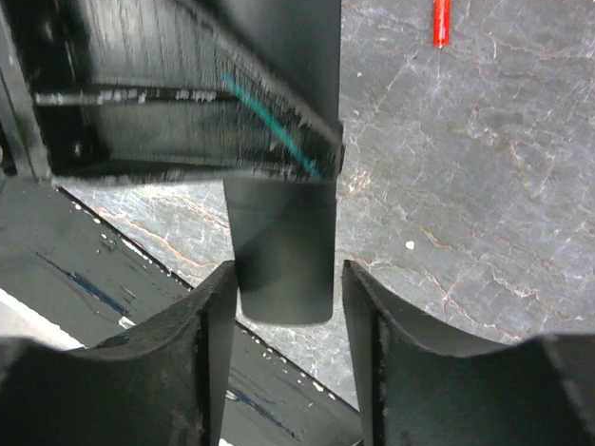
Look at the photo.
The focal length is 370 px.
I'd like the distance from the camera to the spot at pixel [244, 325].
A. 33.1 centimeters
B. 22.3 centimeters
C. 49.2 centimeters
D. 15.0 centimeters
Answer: A
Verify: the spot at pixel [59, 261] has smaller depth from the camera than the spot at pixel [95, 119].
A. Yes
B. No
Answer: B
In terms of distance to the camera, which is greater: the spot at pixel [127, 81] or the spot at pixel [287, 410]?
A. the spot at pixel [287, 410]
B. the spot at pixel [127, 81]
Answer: A
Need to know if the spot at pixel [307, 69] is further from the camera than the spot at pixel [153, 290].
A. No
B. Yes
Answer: A
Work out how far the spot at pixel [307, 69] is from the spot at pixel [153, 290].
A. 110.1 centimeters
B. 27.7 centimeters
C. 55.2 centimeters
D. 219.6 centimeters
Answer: B
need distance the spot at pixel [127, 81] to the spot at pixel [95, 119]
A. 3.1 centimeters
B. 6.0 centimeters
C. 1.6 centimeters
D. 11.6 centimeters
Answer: C
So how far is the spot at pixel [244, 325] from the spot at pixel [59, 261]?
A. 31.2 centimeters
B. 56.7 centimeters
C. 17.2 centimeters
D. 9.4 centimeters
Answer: C
